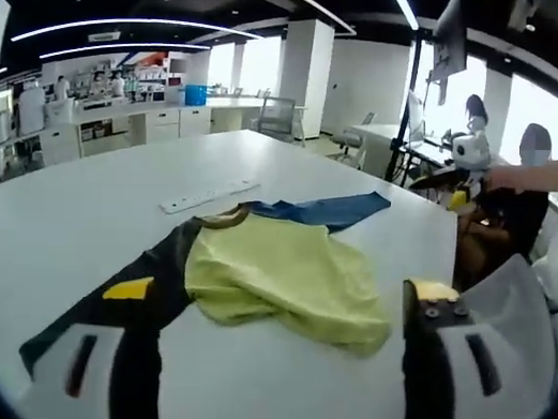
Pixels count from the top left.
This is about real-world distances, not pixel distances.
[INFO] direct distance the point at (315, 92)–the point at (316, 168): 396.2 centimetres
[INFO] the point at (423, 279) z-depth: 37.7 centimetres
[INFO] the point at (315, 92) camera depth: 408.7 centimetres
[INFO] the point at (325, 284) depth: 35.9 centimetres
[INFO] which farther the point at (316, 168) or the point at (241, 5): the point at (241, 5)
[INFO] the point at (187, 148)-the point at (427, 225) closer to camera: the point at (427, 225)
